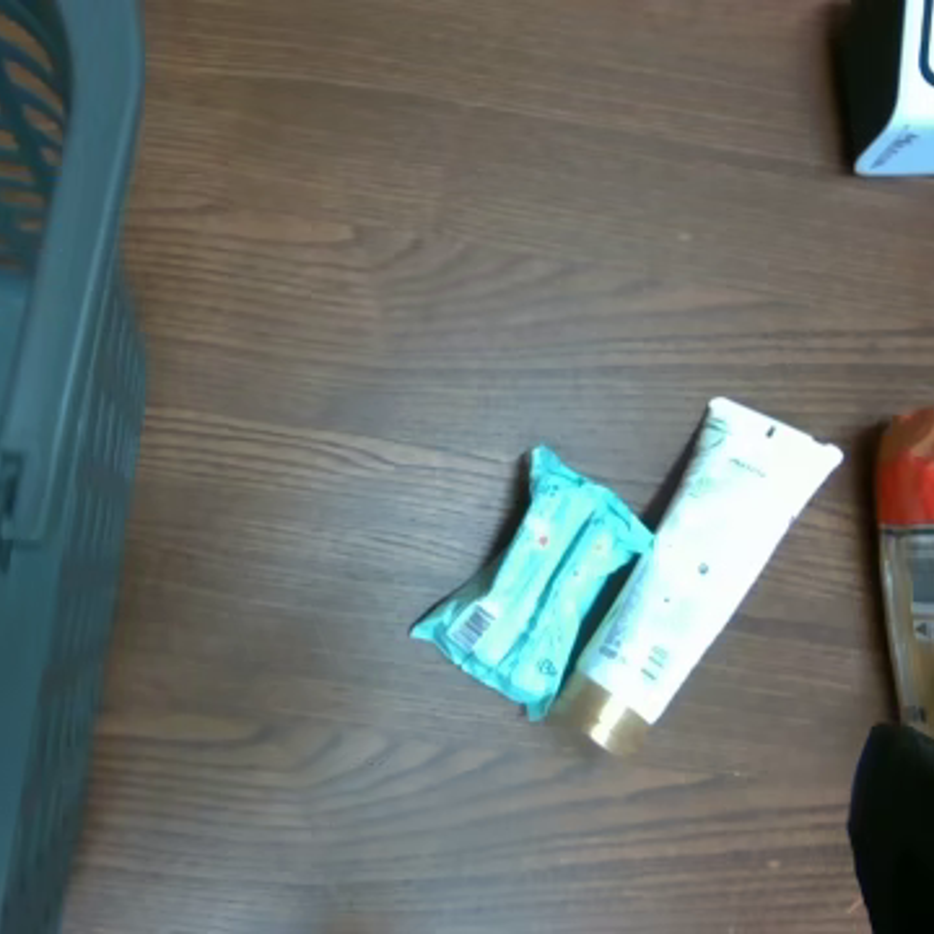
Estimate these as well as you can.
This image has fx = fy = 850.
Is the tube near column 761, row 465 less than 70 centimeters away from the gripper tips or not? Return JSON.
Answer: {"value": true}
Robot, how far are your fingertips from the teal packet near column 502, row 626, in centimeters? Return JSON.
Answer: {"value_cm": 35.5}
